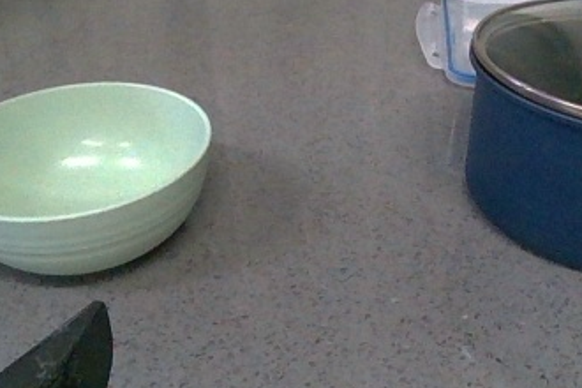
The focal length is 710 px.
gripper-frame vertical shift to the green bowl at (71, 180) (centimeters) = down by 14.1
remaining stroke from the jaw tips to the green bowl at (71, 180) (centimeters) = 26.9
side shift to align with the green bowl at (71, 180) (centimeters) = left by 15.7
